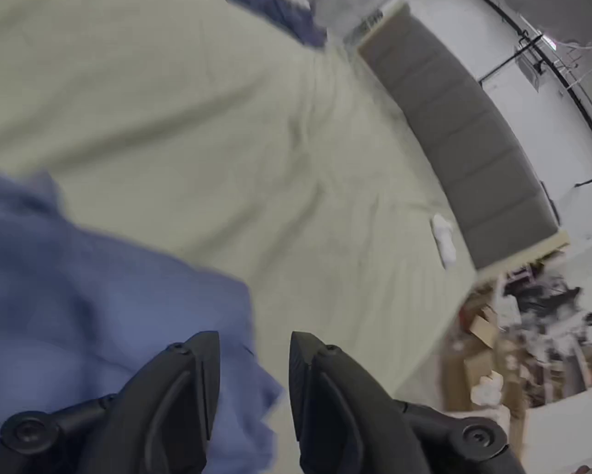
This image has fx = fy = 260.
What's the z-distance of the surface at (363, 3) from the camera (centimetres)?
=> 194.7 centimetres
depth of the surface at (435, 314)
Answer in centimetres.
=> 42.4 centimetres
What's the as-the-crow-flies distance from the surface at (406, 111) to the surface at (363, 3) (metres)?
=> 2.156 metres
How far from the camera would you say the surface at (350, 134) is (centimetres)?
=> 46.7 centimetres
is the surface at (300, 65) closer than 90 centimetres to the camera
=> yep
